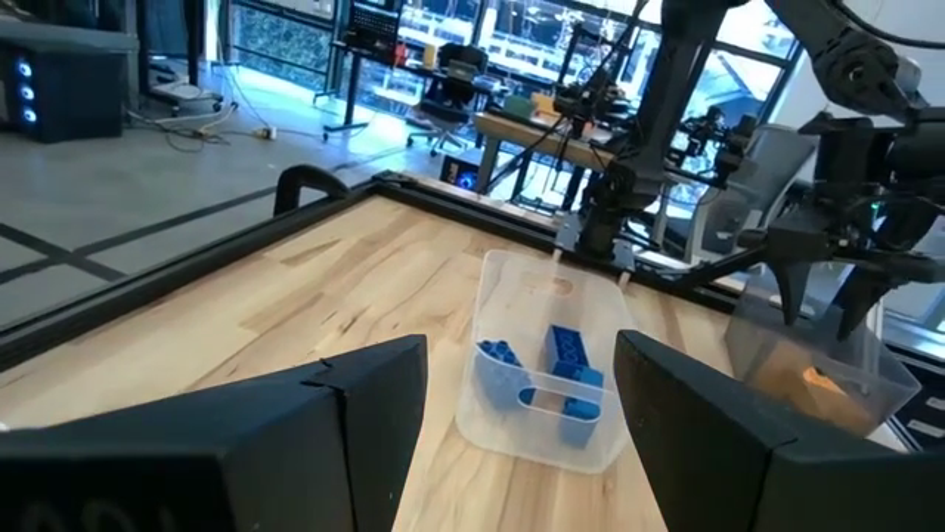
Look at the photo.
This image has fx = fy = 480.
**Question:** Advance the TCP 41 centimeters along its approach direction: would it remain short of the blue block near (507, 383)?
**Answer:** nope

